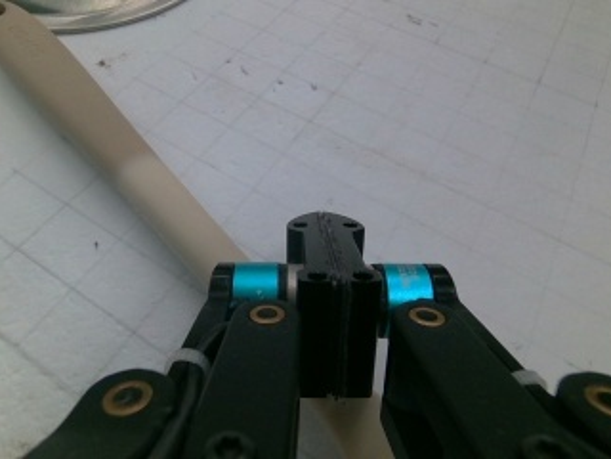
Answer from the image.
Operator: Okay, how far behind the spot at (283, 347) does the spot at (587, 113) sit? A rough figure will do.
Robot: 5 in
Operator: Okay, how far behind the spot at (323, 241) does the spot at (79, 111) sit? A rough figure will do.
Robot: 2 in
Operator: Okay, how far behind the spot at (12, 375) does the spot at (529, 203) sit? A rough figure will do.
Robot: 2 in
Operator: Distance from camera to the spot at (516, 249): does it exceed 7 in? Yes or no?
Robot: no
